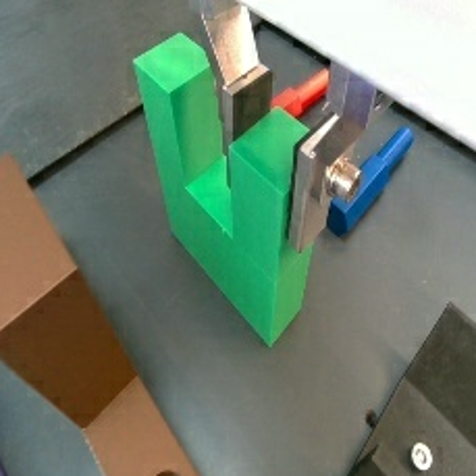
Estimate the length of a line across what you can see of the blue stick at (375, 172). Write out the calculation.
Real size ≈ 10.0 cm
Endpoints: (330, 230), (409, 131)
Size in the image = √((409 − 330)² + (230 − 131)²) = 127 px
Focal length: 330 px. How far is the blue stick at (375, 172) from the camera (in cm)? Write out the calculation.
Depth = focal length × real size ÷ size in the image = 330 × 10.0 ÷ 127 = 26.0 cm
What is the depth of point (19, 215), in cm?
11.5
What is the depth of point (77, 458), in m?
0.17
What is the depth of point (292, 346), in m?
0.20
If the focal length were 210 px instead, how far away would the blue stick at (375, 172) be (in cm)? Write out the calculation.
Depth = focal length × real size ÷ size in the image = 210 × 10.0 ÷ 127 = 16.5 cm
